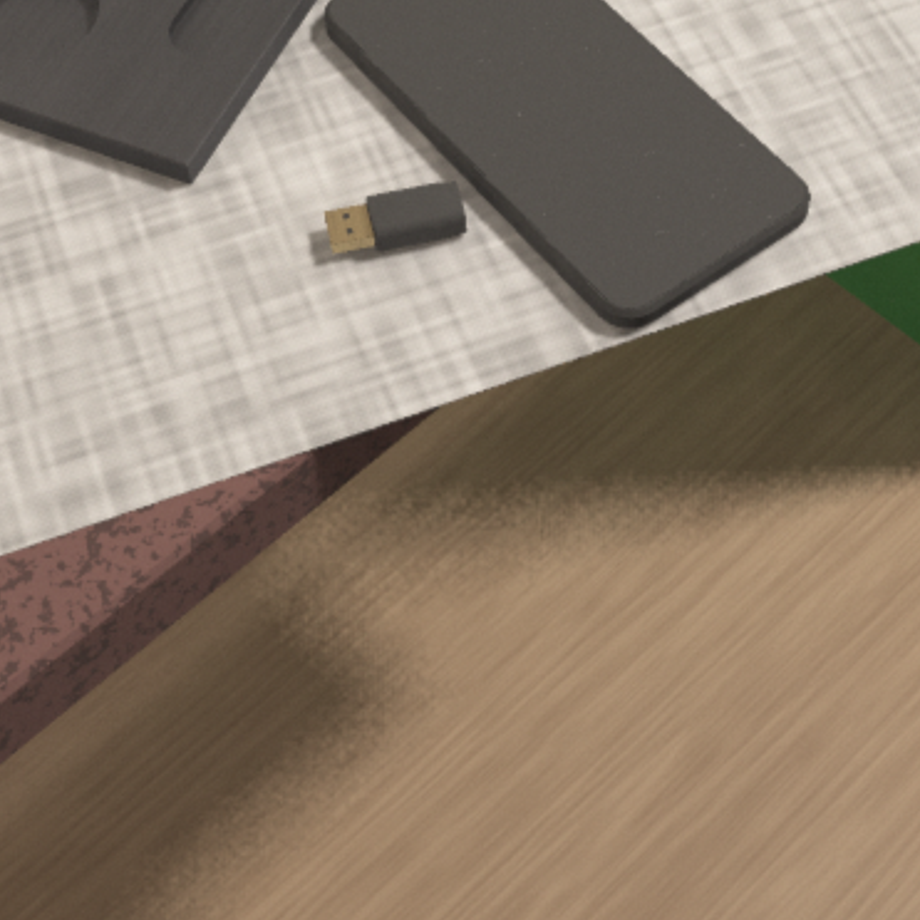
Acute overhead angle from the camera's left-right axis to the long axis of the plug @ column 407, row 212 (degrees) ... 13°
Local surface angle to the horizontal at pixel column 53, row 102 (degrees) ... 1°
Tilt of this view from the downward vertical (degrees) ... 31°
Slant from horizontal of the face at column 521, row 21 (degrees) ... 0°
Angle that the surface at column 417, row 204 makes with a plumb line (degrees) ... 90°
